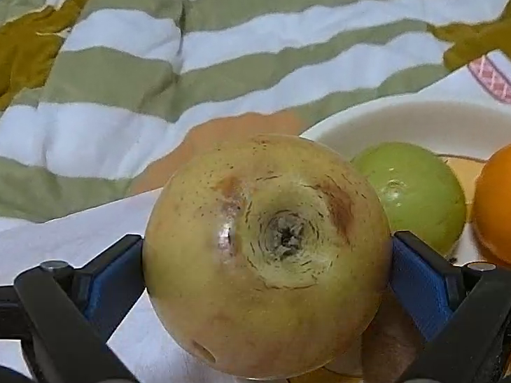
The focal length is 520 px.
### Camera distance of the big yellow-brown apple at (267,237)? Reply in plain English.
The camera is 4.6 inches from the big yellow-brown apple at (267,237).

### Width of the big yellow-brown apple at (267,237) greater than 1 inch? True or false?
True.

